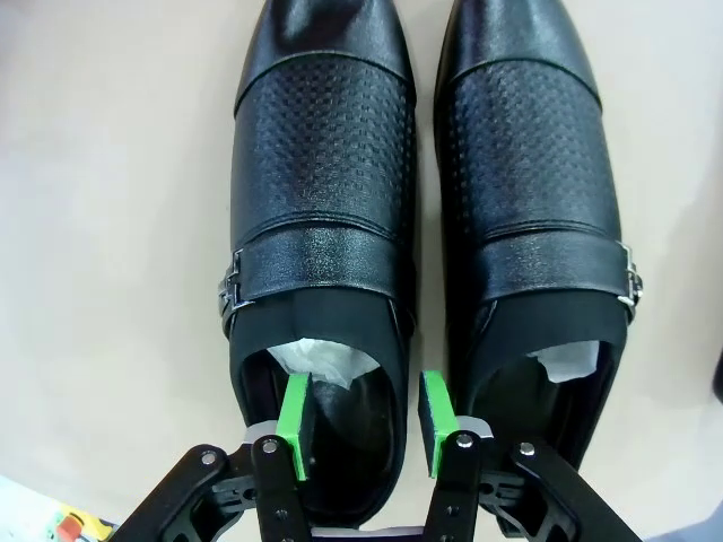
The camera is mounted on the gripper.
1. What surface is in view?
A plain, pale cream surface
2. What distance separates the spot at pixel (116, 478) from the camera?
Close to 28.8 cm.
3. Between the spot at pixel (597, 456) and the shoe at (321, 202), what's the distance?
It's about 27.0 cm.
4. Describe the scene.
A pair of shiny black shoes with woven-texture uppers and buckled straps sits side by side on a pale surface, with white paper stuffed inside. A black gripper with bright green pads reaches in from the bottom edge. Some colourful items are partly visible in the lower left corner.
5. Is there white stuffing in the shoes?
Yes, white paper-like material is visible inside both shoes.
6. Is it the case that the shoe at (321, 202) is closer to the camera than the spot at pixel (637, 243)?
yes
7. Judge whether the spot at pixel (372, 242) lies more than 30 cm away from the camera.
no
